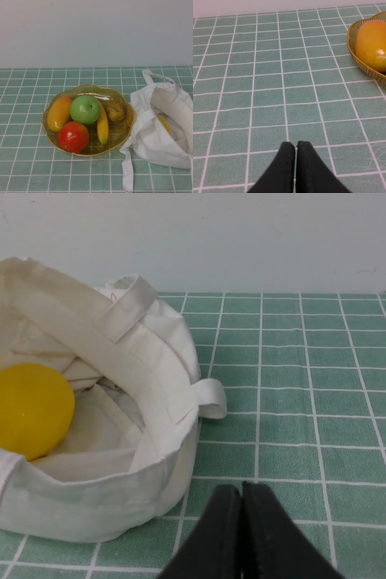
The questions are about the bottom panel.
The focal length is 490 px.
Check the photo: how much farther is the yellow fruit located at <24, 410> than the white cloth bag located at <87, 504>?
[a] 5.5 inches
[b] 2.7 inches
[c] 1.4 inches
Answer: [b]
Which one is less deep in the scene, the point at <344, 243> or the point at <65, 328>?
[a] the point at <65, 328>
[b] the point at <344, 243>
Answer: [a]
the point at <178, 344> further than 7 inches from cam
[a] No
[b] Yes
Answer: [b]
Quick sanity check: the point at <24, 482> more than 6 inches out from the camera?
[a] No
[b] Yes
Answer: [b]
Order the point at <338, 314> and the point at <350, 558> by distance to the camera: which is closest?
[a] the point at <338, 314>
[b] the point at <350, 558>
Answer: [b]
